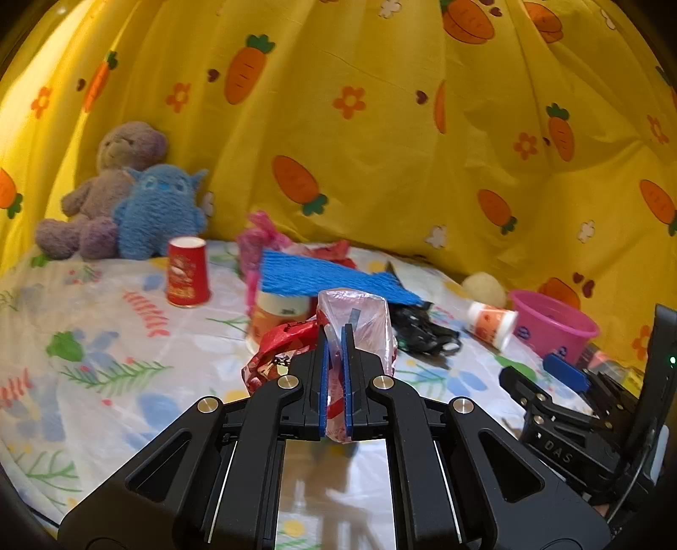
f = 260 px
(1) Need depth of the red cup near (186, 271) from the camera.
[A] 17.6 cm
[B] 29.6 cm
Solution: [B] 29.6 cm
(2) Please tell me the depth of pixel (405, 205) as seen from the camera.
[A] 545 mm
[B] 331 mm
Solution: [A] 545 mm
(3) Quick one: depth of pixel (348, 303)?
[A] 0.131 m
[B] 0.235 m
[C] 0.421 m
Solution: [A] 0.131 m
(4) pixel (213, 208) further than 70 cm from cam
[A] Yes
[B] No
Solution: [B] No
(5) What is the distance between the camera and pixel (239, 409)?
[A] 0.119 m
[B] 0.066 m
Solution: [B] 0.066 m
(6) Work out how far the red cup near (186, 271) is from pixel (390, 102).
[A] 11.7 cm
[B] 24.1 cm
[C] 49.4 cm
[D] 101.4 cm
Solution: [C] 49.4 cm
